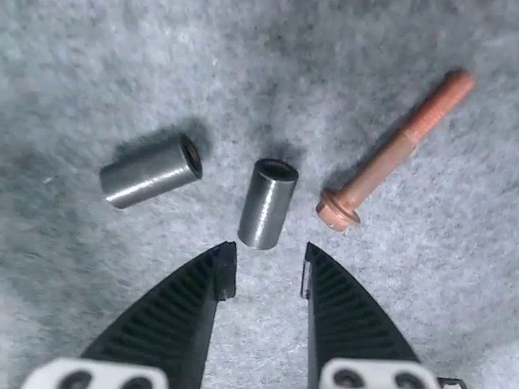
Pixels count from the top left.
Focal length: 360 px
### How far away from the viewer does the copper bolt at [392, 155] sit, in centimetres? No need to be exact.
14 centimetres

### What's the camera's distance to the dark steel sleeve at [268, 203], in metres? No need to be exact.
0.14 metres

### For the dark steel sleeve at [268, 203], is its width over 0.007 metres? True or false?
true

